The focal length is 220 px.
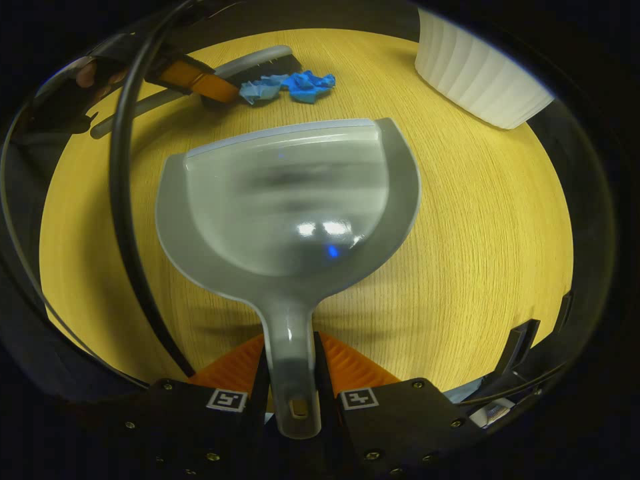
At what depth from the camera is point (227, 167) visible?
14.5 centimetres

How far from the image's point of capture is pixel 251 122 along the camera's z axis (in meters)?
0.156

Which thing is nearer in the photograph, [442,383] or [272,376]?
[272,376]

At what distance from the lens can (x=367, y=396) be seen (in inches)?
2.46

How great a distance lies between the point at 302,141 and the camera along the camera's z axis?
5.71 inches

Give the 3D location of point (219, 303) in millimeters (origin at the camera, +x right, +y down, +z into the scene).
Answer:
(-70, 50, 136)

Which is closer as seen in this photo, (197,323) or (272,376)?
(272,376)

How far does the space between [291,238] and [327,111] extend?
0.125m

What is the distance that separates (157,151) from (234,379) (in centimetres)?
23.0

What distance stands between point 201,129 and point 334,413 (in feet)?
0.805

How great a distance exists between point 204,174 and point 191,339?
0.147 meters

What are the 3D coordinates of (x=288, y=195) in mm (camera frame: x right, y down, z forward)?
(-20, -34, 143)

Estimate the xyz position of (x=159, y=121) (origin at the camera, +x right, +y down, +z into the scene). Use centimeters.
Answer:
(-17.0, -16.3, 16.3)

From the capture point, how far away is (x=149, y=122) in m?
0.163

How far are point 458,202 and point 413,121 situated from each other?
0.084m

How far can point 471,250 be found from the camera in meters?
0.136

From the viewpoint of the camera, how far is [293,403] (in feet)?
0.263

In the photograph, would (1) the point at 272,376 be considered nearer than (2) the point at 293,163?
Yes

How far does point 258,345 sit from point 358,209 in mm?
113

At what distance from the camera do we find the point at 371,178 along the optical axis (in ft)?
0.471

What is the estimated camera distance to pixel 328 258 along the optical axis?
13.7 cm
